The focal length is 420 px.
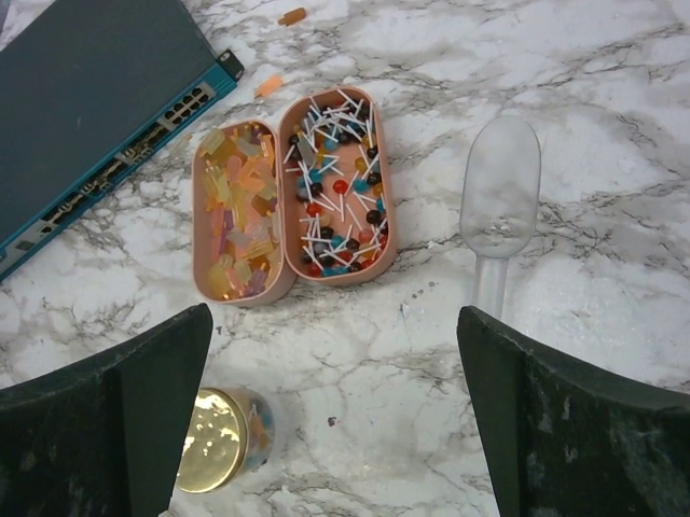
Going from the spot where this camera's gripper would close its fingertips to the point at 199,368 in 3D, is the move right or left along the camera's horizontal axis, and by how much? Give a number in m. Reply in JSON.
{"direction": "left", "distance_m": 0.043}

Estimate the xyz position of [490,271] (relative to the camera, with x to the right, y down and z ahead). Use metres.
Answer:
(0.112, 0.008, 0.335)

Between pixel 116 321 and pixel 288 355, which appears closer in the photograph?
pixel 288 355

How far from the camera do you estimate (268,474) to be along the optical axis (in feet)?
1.299

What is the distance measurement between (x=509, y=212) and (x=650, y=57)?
202mm

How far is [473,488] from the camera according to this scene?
342 mm

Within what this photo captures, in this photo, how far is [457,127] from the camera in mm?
412

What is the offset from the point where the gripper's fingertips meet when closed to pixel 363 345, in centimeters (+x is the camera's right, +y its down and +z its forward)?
(2.0, 5.9, 24.6)

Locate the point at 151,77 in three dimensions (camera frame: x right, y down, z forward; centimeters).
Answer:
(-23.3, -21.9, 49.6)

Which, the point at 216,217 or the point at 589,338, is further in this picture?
the point at 216,217

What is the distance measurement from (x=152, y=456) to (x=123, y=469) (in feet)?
0.043

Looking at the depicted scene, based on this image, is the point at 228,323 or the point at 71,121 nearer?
the point at 228,323

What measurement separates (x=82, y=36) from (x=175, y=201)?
0.906ft

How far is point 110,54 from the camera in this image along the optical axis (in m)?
0.528

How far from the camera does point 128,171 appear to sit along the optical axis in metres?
0.527

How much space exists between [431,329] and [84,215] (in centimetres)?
46.2

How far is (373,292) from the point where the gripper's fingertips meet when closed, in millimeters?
256

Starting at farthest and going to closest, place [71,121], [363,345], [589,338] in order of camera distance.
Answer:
[71,121] → [363,345] → [589,338]

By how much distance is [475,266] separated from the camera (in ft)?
1.145

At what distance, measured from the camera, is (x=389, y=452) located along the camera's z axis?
0.368m

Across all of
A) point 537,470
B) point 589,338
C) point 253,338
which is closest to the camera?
point 537,470

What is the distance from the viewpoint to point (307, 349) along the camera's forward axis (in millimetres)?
411

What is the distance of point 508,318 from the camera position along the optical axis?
0.361 m

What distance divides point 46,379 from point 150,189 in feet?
1.580

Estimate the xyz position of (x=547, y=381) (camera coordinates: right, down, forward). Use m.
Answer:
(0.039, 0.024, 0.083)

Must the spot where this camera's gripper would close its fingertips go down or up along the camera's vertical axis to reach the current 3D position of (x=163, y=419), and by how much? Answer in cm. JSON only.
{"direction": "down", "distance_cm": 2.3}

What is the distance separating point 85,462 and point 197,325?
2.37 inches
